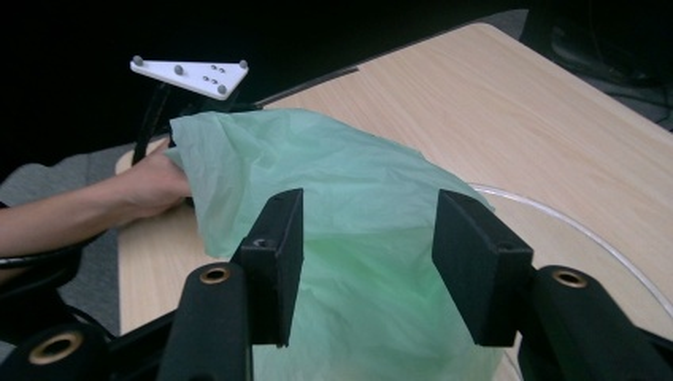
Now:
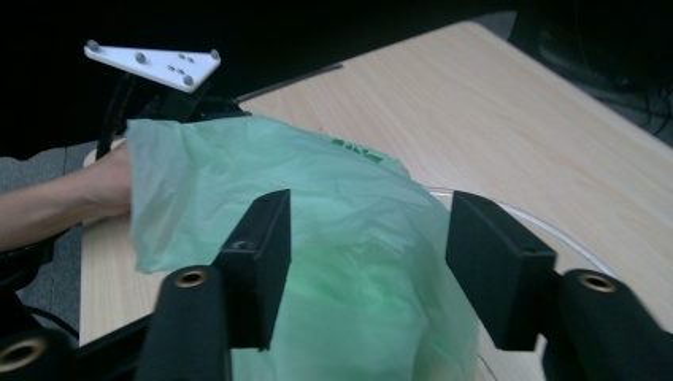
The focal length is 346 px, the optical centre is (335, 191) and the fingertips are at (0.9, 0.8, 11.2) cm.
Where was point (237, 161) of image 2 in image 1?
[282, 153]
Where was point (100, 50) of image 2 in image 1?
[144, 64]
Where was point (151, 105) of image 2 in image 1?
[185, 112]
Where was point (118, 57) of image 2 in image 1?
[159, 70]
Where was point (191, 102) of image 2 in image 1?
[224, 109]
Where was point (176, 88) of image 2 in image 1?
[211, 96]
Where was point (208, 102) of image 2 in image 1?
[238, 108]
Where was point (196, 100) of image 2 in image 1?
[228, 107]
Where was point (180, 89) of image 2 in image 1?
[214, 97]
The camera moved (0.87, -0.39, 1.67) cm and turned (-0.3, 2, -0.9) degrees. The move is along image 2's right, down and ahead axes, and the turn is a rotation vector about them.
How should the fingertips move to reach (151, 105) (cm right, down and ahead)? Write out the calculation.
Same point in image 1: (185, 112)
Lens distortion: small
Without the rotation = (185, 112) rotated by (0.3, -2, 0.9) degrees = (172, 106)
Shift in x = 172 - 151 = 21 px
Pixels from centre = 172 - 335 = -163 px
Depth = (focal length * move right - pixels from centre * move ahead) / shift = (346 * 0.87 - (-163) * 1.67) / 21 = (301.02 - (-272.21)) / 21 = 573.23 / 21 = 27.3 cm
Right of the camera = (x - centre x) * depth / focal length = (151 - 335) * 27.3 / 346 = -14.5 cm
Down from the camera = (y - centre y) * depth / focal length = (105 - 191) * 27.3 / 346 = -6.8 cm
Offset = (right, down, depth) - fingertips = (-14.5, -6.8, 27.3) - (0.9, 0.8, 11.2) = (-15.4, -7.6, 16.1) cm
Would the fingertips close on that exact spot? no
